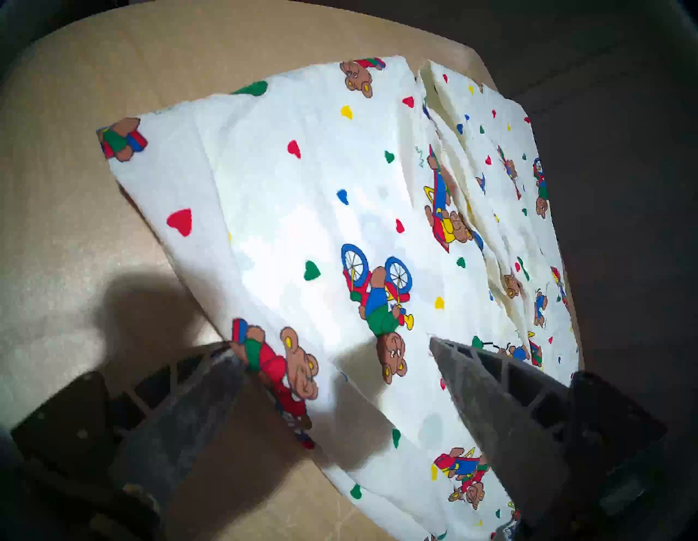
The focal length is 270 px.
The point at [590, 311] closer than 30 cm to the lens?
(A) No
(B) Yes
-> A
I need to know which of the point at [167, 415] and the point at [447, 165] is farther from the camera.
(A) the point at [167, 415]
(B) the point at [447, 165]
-> B
Where along the depth axis is the point at [337, 345], counting from the camera?
(A) 63 cm
(B) 13 cm
(C) 37 cm
(D) 22 cm
-> B
Range to the point at [255, 237]?
(A) 5 cm
(B) 11 cm
-> B
The point at [301, 473] — depth?
(A) 22 cm
(B) 12 cm
-> B
How far does the camera sit from the point at [173, 452]?
(A) 10 cm
(B) 6 cm
(C) 17 cm
(D) 28 cm
-> B
Compute the norm of the vector from the point at [167, 415] to the point at [337, 345].
(A) 14 cm
(B) 8 cm
-> B
